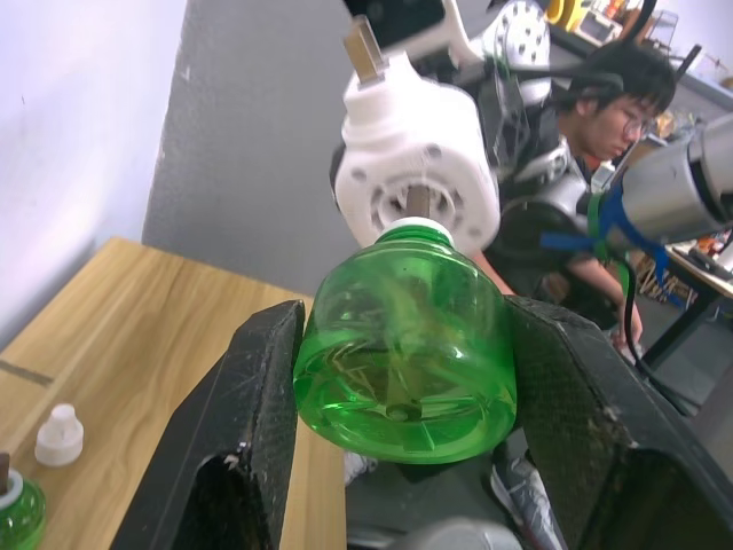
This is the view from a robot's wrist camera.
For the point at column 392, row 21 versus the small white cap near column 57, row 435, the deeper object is the small white cap near column 57, row 435.
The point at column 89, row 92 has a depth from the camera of sixteen inches.
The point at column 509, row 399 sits three inches from the camera.
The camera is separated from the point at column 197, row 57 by twenty-four inches.
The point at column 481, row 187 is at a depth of five inches.
